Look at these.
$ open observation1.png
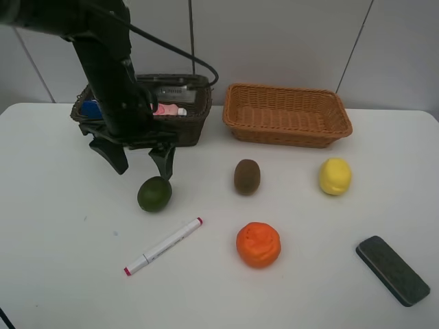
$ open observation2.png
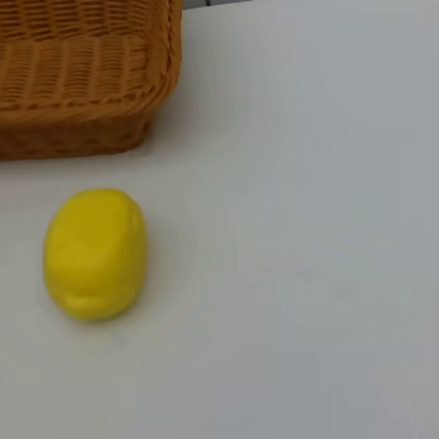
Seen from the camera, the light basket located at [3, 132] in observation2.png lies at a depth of 0.52 m.
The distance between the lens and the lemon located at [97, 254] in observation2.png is 0.42 m.
